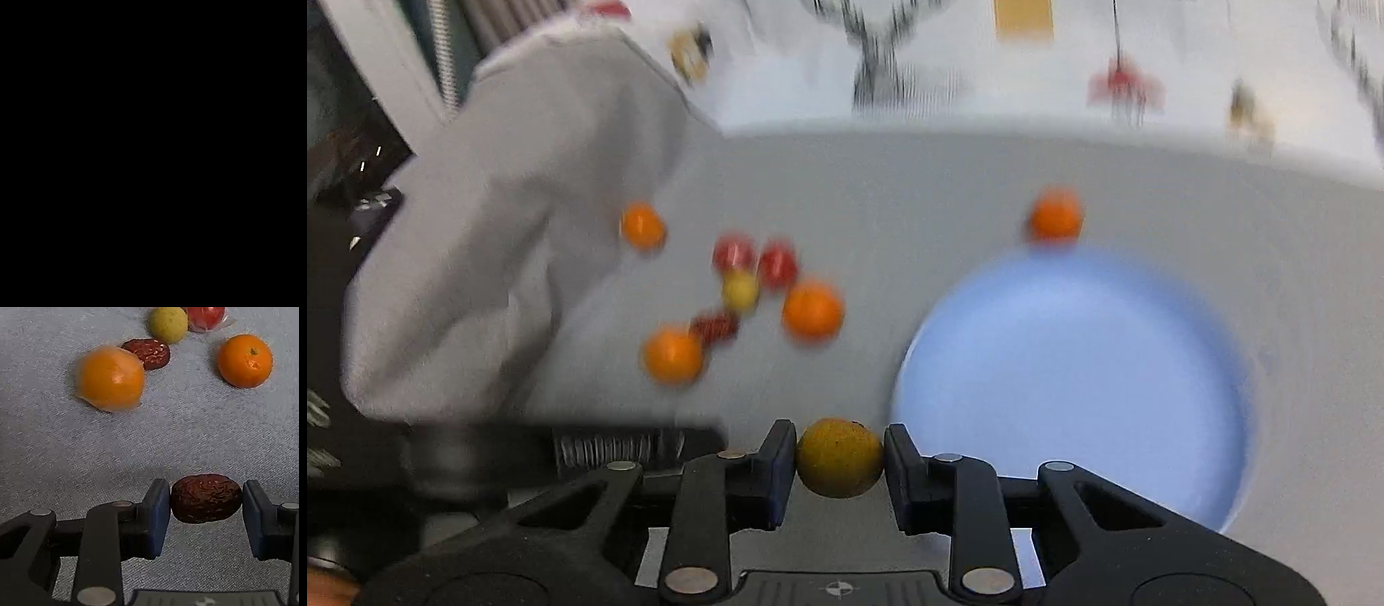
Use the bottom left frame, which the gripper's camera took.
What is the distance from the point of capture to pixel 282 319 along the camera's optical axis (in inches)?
11.22

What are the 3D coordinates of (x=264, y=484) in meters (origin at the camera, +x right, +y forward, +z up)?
(0.074, 0.237, -0.020)

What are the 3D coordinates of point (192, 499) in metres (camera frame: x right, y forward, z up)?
(0.015, 0.137, -0.016)

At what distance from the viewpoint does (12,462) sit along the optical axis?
0.21m

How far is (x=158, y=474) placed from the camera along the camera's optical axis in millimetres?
227

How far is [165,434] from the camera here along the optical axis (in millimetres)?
235

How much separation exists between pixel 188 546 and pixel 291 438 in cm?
10.7

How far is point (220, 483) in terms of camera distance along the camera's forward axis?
0.14 m

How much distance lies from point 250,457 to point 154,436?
6.5cm

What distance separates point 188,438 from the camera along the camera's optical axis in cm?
23.7

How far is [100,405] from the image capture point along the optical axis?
217 millimetres

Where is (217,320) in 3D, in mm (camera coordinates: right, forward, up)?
(47, 251, 97)

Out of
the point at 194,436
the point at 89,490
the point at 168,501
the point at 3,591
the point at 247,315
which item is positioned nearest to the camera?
the point at 3,591

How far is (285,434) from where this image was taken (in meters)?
0.25

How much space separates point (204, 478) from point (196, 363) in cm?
13.6

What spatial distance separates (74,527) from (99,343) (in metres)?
0.17

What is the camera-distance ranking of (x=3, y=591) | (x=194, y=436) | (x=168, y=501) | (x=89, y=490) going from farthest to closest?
(x=194, y=436), (x=89, y=490), (x=168, y=501), (x=3, y=591)

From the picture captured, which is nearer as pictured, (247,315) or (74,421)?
(74,421)

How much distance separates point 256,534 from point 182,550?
0.391 ft

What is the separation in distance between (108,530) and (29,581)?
2.7 centimetres

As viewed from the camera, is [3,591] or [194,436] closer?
[3,591]

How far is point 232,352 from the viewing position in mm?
235

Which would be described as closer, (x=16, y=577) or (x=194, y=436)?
(x=16, y=577)
